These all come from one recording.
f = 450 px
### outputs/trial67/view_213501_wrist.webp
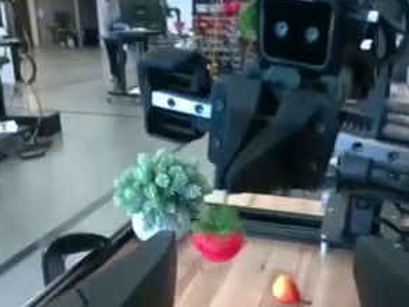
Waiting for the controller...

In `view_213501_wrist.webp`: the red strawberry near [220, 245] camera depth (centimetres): 22
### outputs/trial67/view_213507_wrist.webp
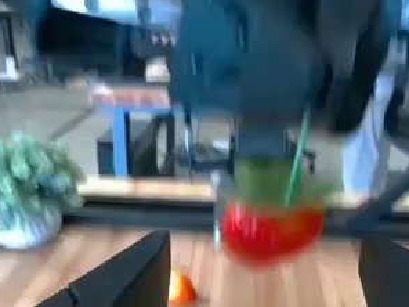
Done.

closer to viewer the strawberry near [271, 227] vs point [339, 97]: strawberry near [271, 227]
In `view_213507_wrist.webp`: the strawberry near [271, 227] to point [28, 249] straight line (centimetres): 58
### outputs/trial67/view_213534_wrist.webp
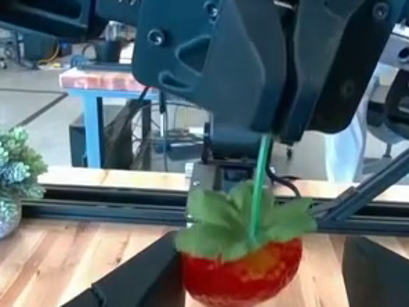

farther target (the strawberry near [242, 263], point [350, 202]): point [350, 202]
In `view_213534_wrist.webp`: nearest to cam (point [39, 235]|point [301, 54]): point [301, 54]
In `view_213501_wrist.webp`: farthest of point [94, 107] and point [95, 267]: point [94, 107]
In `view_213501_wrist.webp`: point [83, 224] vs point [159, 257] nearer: point [159, 257]
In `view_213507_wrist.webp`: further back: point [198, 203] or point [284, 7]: point [198, 203]
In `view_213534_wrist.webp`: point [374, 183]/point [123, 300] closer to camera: point [123, 300]
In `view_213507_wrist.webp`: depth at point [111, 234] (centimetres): 66
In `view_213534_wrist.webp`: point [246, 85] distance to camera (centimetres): 11
